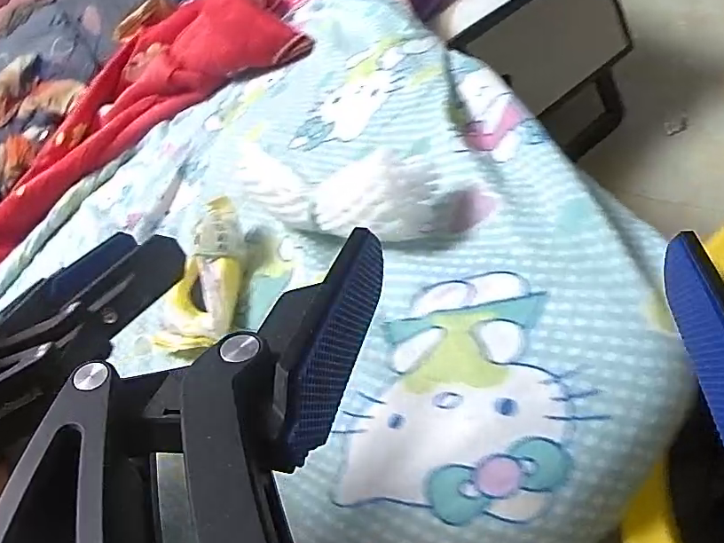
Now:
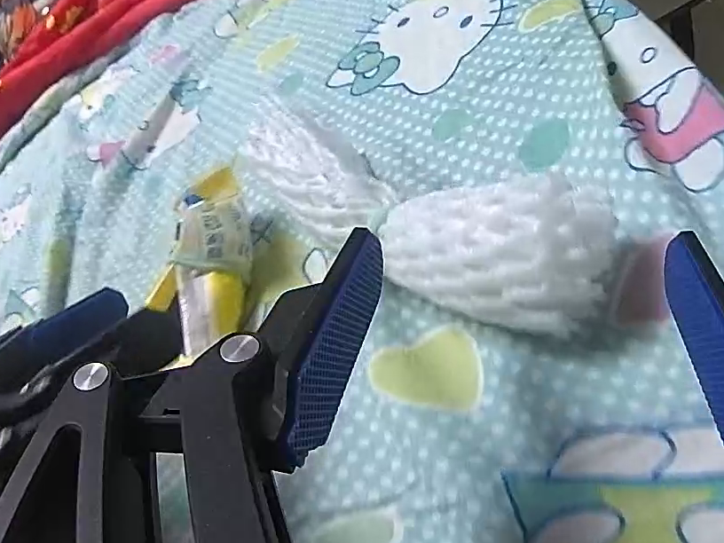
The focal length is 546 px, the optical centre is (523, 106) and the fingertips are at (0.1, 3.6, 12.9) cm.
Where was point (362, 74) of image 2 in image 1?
[311, 137]
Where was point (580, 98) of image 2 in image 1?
[436, 122]
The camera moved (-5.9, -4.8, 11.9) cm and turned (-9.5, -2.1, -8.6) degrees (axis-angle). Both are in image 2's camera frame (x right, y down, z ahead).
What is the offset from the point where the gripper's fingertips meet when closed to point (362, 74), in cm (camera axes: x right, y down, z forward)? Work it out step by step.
Match in image 1: (311, 137)
Lens distortion: small
With the camera's turn undone = (311, 137) rotated by (9.5, 2.1, 8.6) degrees = (336, 16)
Disparity in y = 16 - 74 = -58 px
Pixels from centre = 16 - 106 = -90 px
Depth = (focal length * move down - pixels from centre * move ahead) / disparity = (546 * (-4.8) - (-90) * 11.9) / (-58) = (-2620.8 - (-1071)) / (-58) = -1549.8 / (-58) = 26.7 cm
Right of the camera ~ -8.2 cm
Down from the camera ~ -1.6 cm
Offset = (right, down, depth) - fingertips = (-8.2, -1.6, 26.7) - (0.1, 3.6, 12.9) = (-8.3, -5.2, 13.8) cm
Between the fingers? no
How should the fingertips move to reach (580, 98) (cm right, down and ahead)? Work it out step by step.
Match in image 1: (436, 122)
Lens distortion: small
With the camera's turn undone = (436, 122) rotated by (9.5, 2.1, 8.6) degrees = (461, 20)
Disparity in x = 461 - 580 = -119 px
Pixels from centre = 461 - 523 = -62 px
Depth = (focal length * move right - pixels from centre * move ahead) / disparity = (546 * (-5.9) - (-62) * 11.9) / (-119) = (-3221.4 - (-737.8)) / (-119) = -2483.6 / (-119) = 20.9 cm
Right of the camera = (x - centre x) * depth / focal length = (580 - 523) * 20.9 / 546 = 2.2 cm
Down from the camera = (y - centre y) * depth / focal length = (98 - 106) * 20.9 / 546 = -0.3 cm
Offset = (right, down, depth) - fingertips = (2.2, -0.3, 20.9) - (0.1, 3.6, 12.9) = (2.1, -3.9, 8.0) cm
Between the fingers? no
